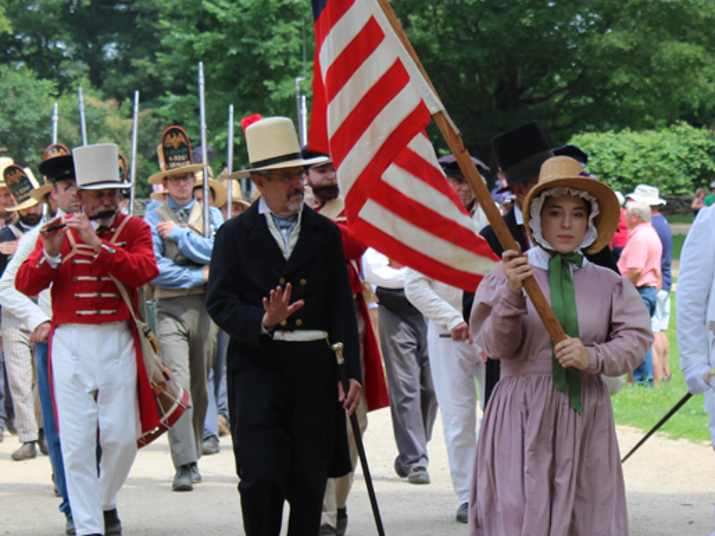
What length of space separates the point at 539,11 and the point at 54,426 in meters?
32.4

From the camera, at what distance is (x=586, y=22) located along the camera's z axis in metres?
40.5

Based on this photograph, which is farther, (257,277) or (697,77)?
(697,77)

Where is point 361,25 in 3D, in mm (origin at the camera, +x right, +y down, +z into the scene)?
(19, -977, 5838)

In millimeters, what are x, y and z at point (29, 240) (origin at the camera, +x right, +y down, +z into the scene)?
(-1933, -158, 8709)

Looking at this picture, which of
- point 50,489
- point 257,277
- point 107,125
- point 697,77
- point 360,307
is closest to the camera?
point 257,277

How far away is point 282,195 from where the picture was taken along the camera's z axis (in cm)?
666

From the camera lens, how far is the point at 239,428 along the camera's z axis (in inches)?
252

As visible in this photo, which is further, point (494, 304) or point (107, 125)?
point (107, 125)

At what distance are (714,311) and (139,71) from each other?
66.1 meters

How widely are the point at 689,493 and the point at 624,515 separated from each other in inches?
179

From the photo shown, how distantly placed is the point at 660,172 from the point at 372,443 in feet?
108

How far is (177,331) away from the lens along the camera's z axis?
10950 mm

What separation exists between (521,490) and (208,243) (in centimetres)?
609

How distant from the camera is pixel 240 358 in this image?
6.50m

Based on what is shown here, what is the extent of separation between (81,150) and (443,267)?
2.87 m

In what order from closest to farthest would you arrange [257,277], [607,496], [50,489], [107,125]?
[607,496], [257,277], [50,489], [107,125]

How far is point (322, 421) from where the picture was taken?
255 inches

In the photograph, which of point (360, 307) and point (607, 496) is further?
point (360, 307)

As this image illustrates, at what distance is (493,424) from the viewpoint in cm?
535

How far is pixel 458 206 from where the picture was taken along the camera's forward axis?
6204 mm

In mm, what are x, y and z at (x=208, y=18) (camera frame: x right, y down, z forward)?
(-4563, -7701, 45152)

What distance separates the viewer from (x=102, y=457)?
8372 millimetres
